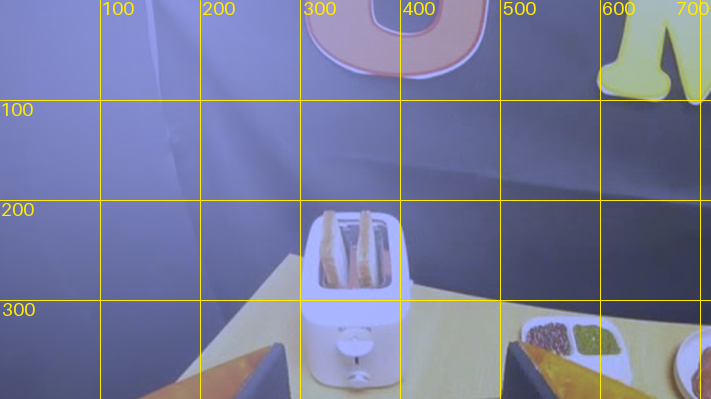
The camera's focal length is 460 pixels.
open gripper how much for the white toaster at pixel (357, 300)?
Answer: 11.1cm
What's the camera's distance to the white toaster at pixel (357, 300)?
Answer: 42.2cm
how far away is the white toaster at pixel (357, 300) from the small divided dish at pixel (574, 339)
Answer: 32.8cm
